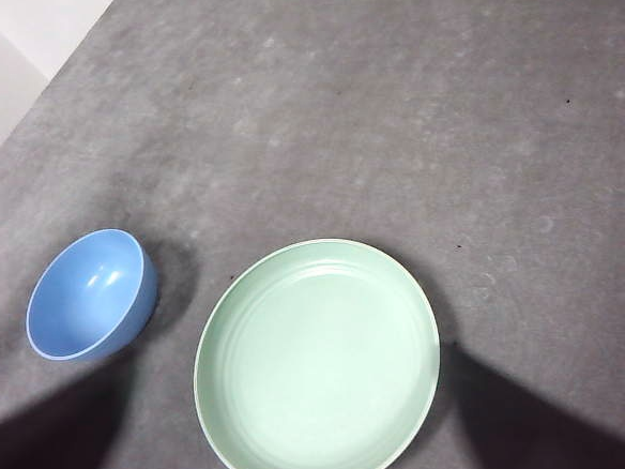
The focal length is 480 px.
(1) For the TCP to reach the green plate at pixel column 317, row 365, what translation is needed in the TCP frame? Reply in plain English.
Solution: It's 2.0 cm to the right, 15.8 cm down and 21.9 cm forward.
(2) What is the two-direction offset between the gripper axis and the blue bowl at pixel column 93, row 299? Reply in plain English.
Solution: In the gripper frame, pointing the fingers straight at the blue bowl at pixel column 93, row 299 calls for a shift of 20.7 cm to the left and 16.6 cm down.
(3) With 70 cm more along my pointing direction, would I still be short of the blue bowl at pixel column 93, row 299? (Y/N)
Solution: N.
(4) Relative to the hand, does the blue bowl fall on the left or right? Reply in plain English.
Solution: Left, judging by the image.
